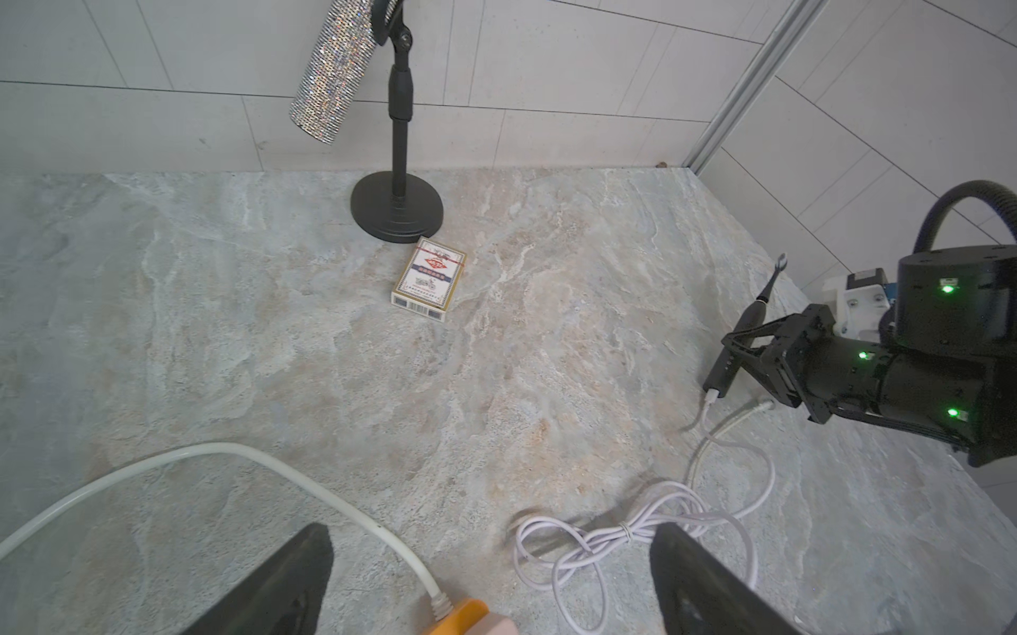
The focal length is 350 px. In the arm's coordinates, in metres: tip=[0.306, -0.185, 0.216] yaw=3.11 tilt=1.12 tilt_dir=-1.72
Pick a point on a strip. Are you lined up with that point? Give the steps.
Strip: at (463, 615)
Spot straight below the gripper: (428, 583)
Gap right in the picture ≈ 0.023 m
Gap up in the picture ≈ -0.016 m
Picture right, in the arm's axes = (cos(yaw), sin(yaw)) = (cos(3.11), sin(3.11)) = (-1.000, 0.032)
Picture up, in the arm's axes = (-sin(yaw), cos(yaw)) = (-0.032, -1.000)
Move = gap right * picture right + gap up * picture up = 0.023 * (-1.000, 0.032) + (-0.016) * (-0.032, -1.000) = (-0.022, 0.017) m
Goal = tip + move = (0.306, -0.185) + (-0.022, 0.017) = (0.284, -0.168) m
Distance to move = sqrt((-0.022)^2 + 0.017^2) = 0.028 m
Lined up (within 0.02 m)? 0.028 >= 0.02, so no
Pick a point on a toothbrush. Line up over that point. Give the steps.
Toothbrush: at (724, 371)
Spot straight below the gripper: (428, 583)
Gap right in the picture ≈ 0.314 m
Gap up in the picture ≈ 0.192 m
Picture right, in the arm's axes = (cos(yaw), sin(yaw)) = (cos(3.11), sin(3.11)) = (-1.000, 0.032)
Picture up, in the arm's axes = (-sin(yaw), cos(yaw)) = (-0.032, -1.000)
Move = gap right * picture right + gap up * picture up = 0.314 * (-1.000, 0.032) + 0.192 * (-0.032, -1.000) = (-0.320, -0.182) m
Goal = tip + move = (0.306, -0.185) + (-0.320, -0.182) = (-0.014, -0.367) m
Distance to move = sqrt((-0.320)^2 + (-0.182)^2) = 0.368 m
Lined up before moving (within 0.02 m)? 0.368 >= 0.02, so no
